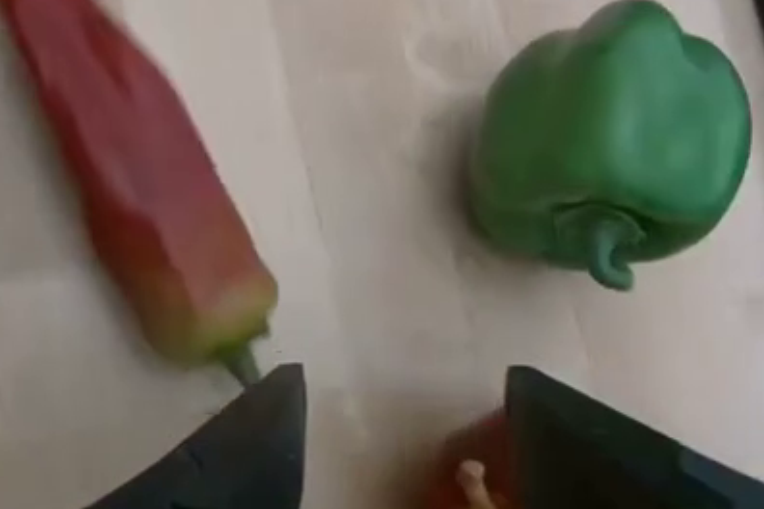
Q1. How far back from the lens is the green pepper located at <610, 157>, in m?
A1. 0.169 meters

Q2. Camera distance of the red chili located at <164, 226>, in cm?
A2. 15.1 centimeters

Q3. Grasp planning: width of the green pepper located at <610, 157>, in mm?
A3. 79 millimeters

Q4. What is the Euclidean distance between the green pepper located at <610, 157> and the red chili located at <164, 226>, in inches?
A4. 4.7 inches

